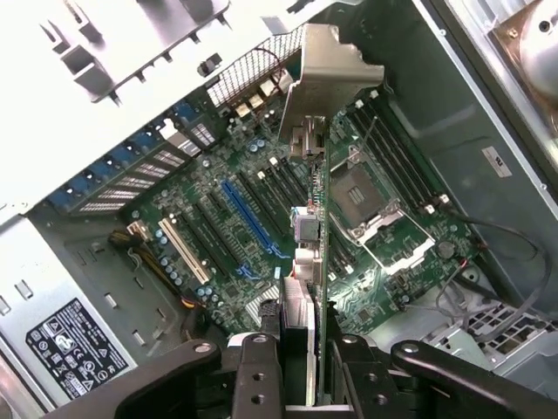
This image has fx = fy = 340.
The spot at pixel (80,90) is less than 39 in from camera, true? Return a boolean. true
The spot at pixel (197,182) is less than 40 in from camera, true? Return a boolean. true
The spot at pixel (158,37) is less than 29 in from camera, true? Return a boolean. true
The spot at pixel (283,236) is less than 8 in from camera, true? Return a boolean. false
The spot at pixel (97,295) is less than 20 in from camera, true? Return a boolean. true
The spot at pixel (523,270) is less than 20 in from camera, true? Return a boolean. true
